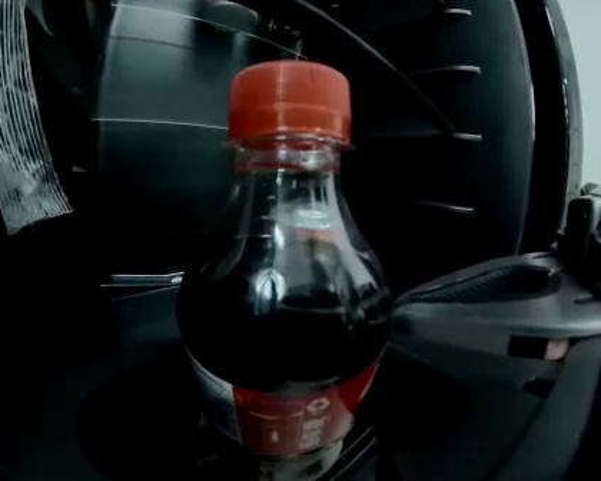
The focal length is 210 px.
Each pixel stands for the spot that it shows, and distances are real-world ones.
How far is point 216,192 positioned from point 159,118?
0.391 feet

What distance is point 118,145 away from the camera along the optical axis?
175 mm

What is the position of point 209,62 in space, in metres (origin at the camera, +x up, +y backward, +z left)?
(0.231, -0.211, 0.111)

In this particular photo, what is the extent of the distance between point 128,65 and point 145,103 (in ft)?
0.173

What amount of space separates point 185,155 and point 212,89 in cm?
9.6

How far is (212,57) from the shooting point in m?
0.211

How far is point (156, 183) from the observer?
21.8cm

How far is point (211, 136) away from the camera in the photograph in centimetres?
24.4

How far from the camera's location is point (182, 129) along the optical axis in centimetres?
21.8

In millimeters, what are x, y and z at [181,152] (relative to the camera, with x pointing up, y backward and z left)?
(108, -226, 144)

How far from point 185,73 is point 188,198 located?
16.0 cm

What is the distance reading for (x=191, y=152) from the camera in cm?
23.4

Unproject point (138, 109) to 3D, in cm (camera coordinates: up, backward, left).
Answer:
(14.9, -17.8, 18.1)

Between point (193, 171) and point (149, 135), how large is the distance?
0.069m

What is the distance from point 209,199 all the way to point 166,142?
0.091 meters

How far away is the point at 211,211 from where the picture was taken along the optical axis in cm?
27.2

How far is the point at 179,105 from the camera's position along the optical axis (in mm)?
208

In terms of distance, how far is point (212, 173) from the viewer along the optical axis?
260mm
